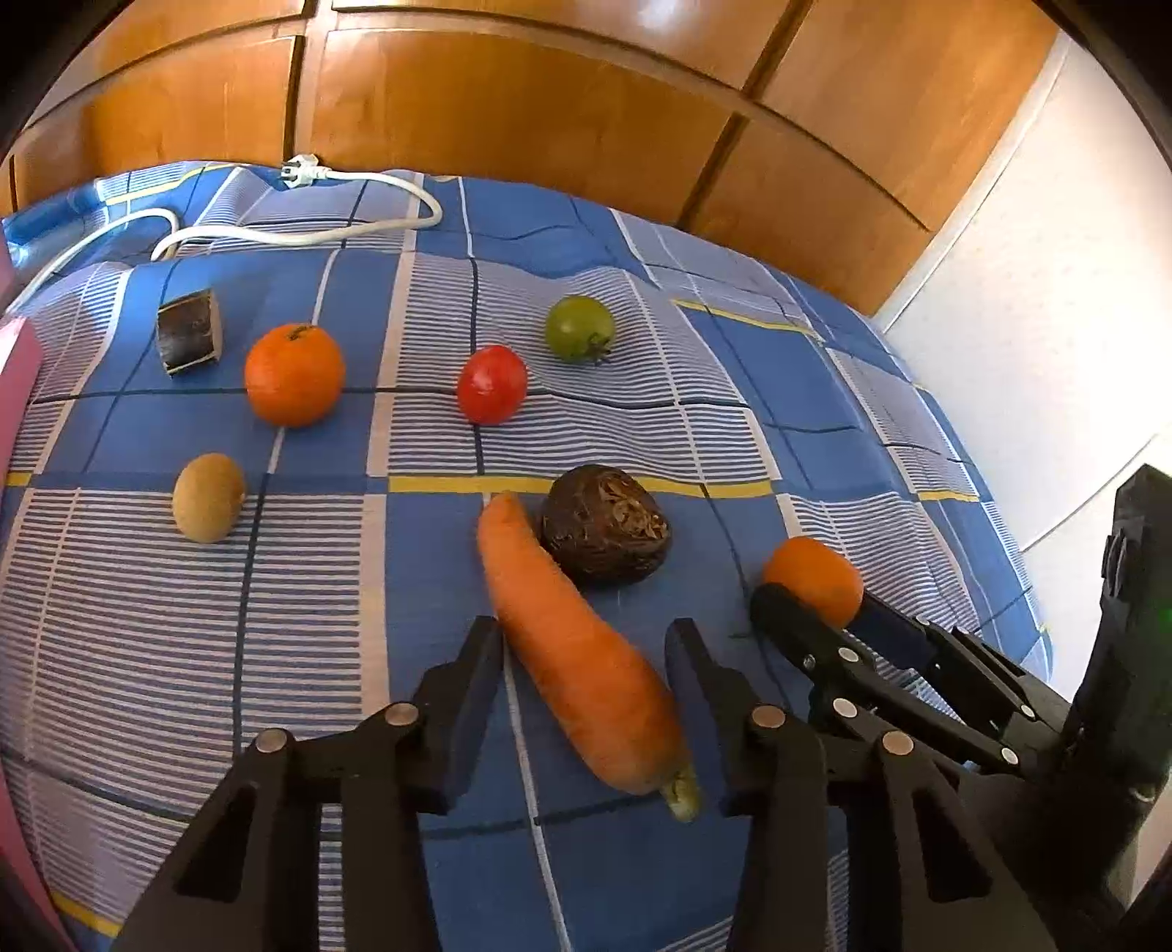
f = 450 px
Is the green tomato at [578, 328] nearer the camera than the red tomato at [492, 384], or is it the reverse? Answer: red tomato
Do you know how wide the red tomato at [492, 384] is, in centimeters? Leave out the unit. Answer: 2.6
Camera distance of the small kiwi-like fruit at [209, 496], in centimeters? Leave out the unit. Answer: 9.6
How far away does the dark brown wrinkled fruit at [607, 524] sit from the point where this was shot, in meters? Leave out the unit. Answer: 0.133
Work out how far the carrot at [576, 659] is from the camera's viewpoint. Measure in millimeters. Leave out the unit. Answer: 106
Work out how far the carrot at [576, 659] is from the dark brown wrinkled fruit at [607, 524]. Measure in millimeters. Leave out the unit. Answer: 43
